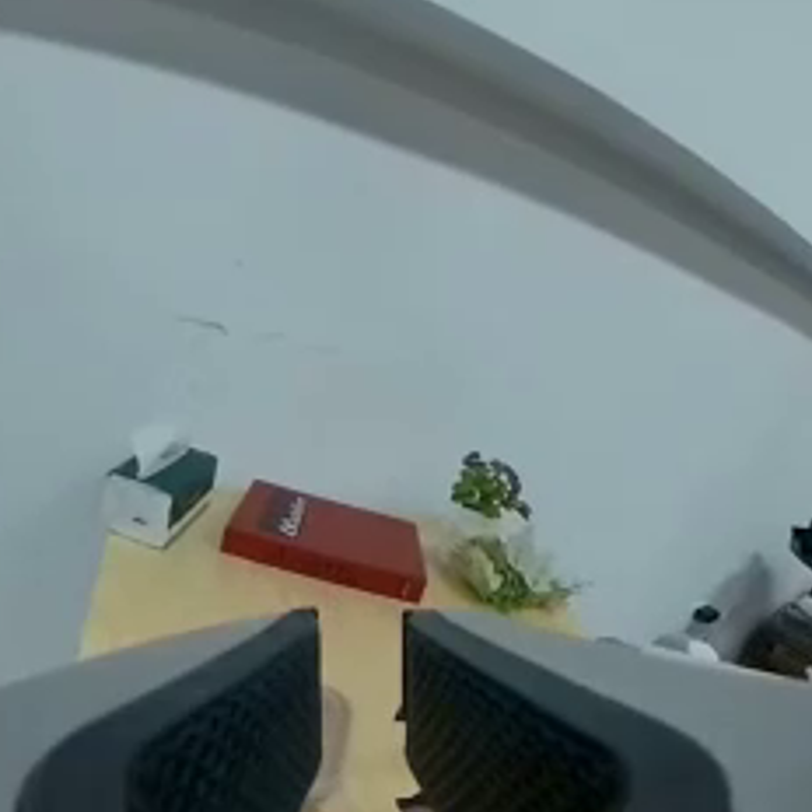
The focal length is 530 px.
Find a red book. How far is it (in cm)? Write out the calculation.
Position in the image: (292, 533)
Endpoints: (236, 515), (422, 565)
Apparent span = sqrt((422 - 236)**2 + (565 - 515)**2) = 193 px
Real span ~ 23.9 cm
Distance from the camera = focal length * real span / apparent span = 530 * 23.9 / 193 = 65.6 cm
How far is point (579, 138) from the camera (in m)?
0.875
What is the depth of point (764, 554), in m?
1.441
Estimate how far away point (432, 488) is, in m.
0.918
